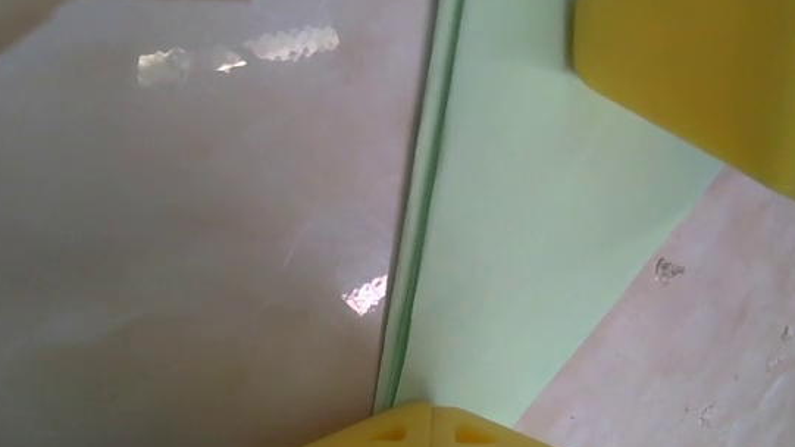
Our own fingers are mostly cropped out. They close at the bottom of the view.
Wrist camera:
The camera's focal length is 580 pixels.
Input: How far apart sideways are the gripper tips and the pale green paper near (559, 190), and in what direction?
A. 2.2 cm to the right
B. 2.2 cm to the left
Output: A
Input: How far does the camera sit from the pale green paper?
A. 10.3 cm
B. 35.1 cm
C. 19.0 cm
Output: A
